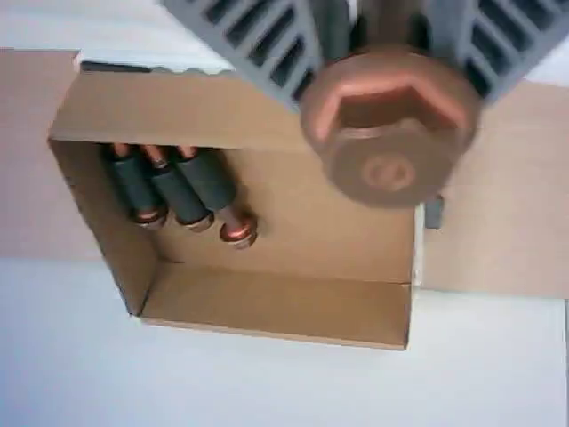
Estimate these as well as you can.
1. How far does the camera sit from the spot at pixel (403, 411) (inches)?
11.7 inches
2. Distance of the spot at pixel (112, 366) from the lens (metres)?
0.274 metres
